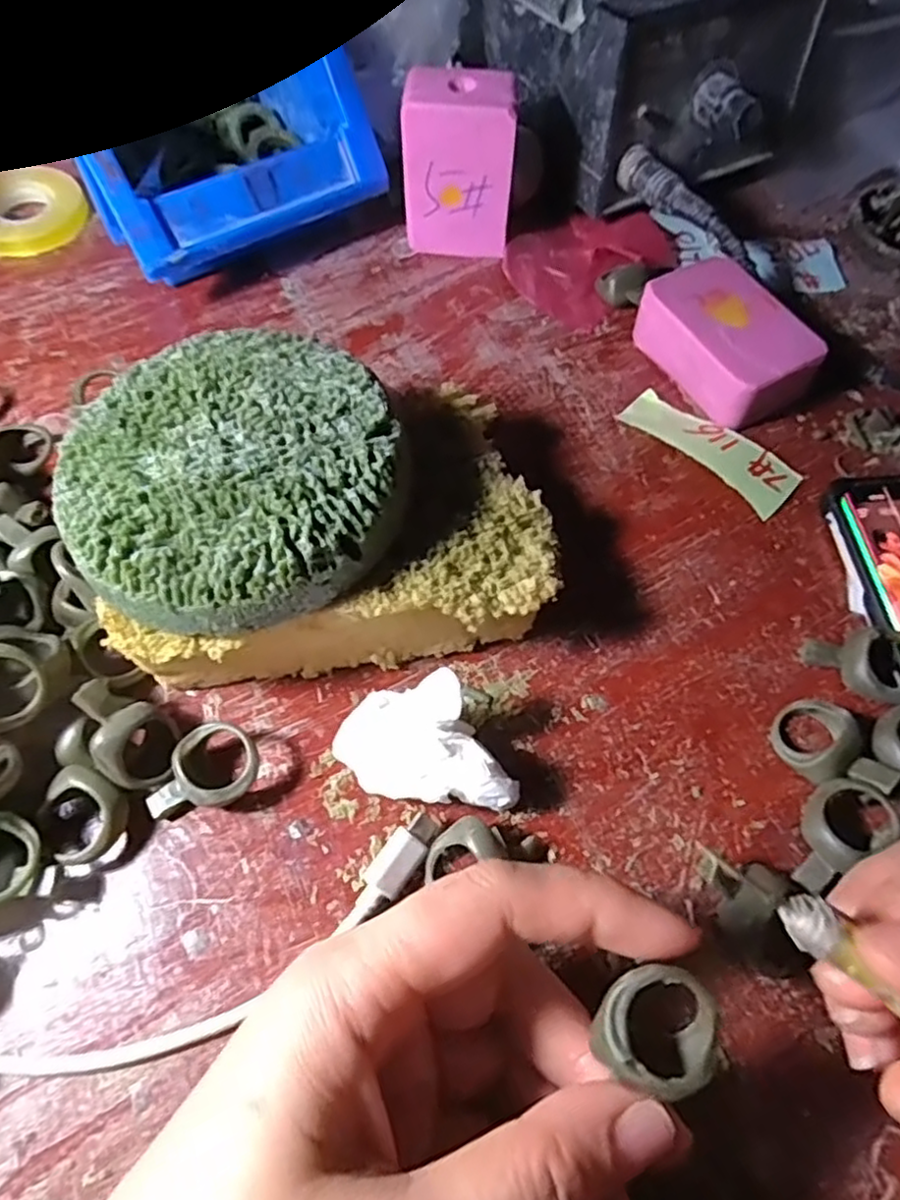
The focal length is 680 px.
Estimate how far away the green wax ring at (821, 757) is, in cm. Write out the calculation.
Edges: (781, 710), (851, 764)
Real size ≈ 2.8 cm
Size in the image = √((851 - 781)² + (764 - 710)²) = 88 px
Depth = focal length × real size / size in the image = 680 × 2.8 / 88 = 21.6 cm
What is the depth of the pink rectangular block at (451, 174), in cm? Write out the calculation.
Edges: (457, 67), (457, 256)
Real size ≈ 8.8 cm
Size in the image = 256 - 67 = 189 px
Depth = focal length × real size / size in the image = 680 × 8.8 / 189 = 31.7 cm
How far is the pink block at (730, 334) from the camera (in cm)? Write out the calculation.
Edges: (651, 280), (791, 405)
Real size ≈ 8.0 cm
Size in the image = √((791 - 651)² + (405 - 280)²) = 188 px
Depth = focal length × real size / size in the image = 680 × 8.0 / 188 = 28.9 cm
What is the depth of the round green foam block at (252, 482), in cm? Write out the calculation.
Edges: (52, 482), (408, 482)
Real size ≈ 10.8 cm
Size in the image = 408 - 52 = 356 px
Depth = focal length × real size / size in the image = 680 × 10.8 / 356 = 20.6 cm
